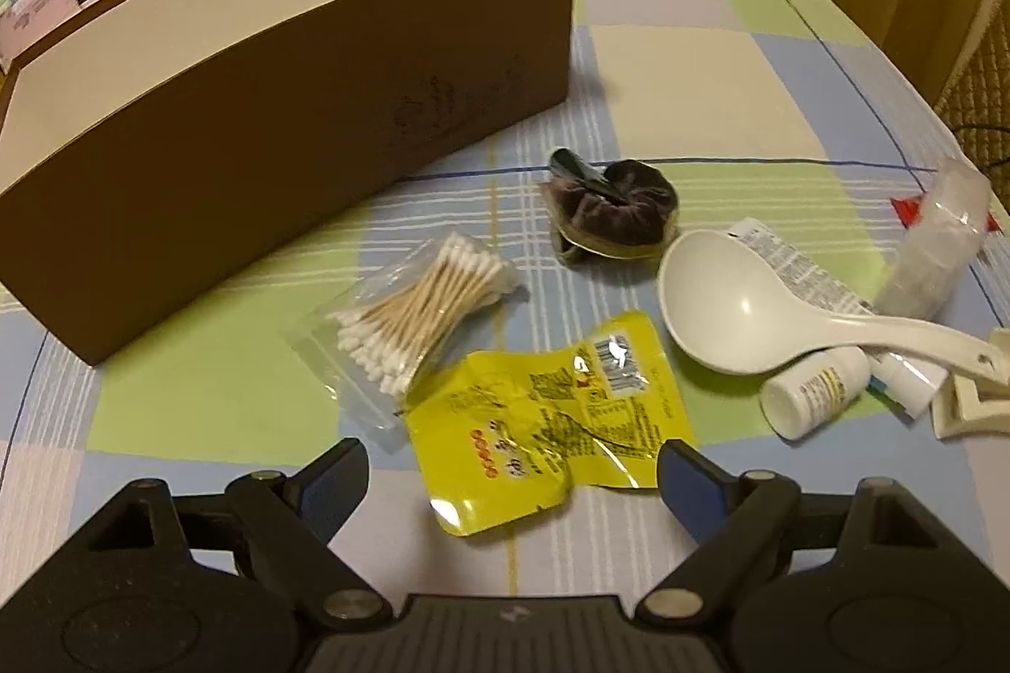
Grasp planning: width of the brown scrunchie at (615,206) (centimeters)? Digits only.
6.3
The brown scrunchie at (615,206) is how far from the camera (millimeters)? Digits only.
239
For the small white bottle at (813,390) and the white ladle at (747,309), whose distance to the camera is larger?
white ladle
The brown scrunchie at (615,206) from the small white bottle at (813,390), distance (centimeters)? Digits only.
11.7
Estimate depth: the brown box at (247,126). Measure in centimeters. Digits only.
21.1
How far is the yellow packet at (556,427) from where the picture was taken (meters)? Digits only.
0.201
